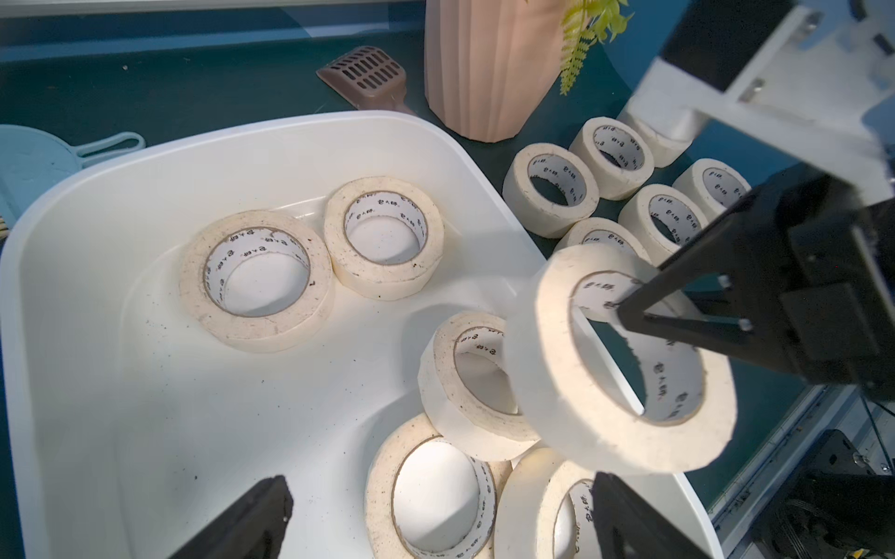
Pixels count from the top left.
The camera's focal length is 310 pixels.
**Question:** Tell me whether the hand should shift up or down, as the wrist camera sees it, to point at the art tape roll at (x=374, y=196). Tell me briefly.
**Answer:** Up in the wrist-cam view.

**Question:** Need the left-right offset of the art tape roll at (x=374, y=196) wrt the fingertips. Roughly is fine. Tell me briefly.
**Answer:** It's 0.07 m left.

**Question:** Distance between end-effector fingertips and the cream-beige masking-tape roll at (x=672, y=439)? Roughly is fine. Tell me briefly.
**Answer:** It's 0.12 m.

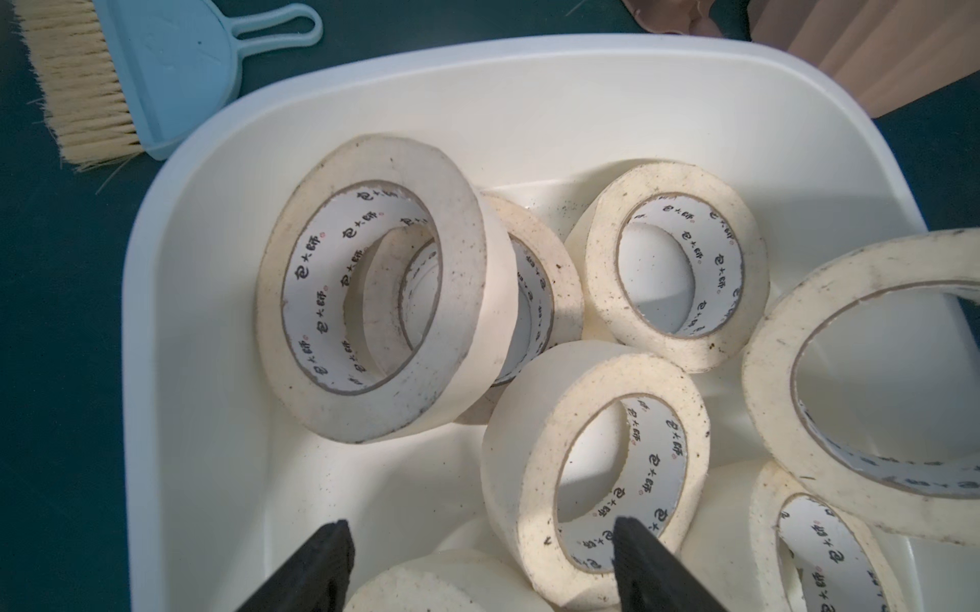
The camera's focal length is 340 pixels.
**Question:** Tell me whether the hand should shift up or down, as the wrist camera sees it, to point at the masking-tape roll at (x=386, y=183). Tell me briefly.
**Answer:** Up in the wrist-cam view.

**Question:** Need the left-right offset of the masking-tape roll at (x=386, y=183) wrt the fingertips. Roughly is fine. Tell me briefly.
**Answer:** It's 0.04 m left.

